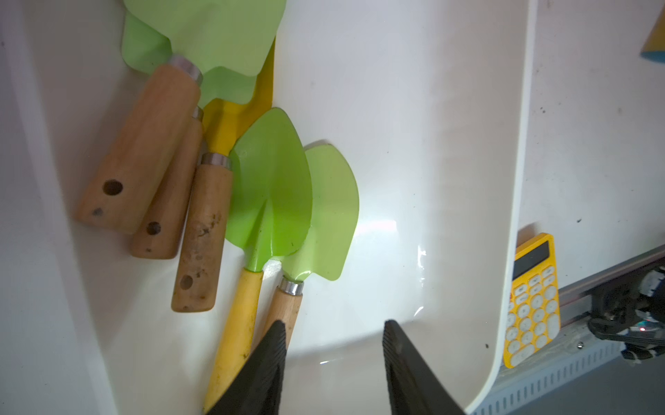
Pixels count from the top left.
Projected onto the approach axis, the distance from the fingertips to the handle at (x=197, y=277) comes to 3.4 cm.
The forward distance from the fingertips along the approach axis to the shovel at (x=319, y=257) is 8.4 cm.
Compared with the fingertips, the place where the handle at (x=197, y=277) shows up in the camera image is higher.
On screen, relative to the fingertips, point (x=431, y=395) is lower.
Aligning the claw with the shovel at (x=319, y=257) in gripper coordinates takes 1.1 cm to the left and 3.0 cm down.
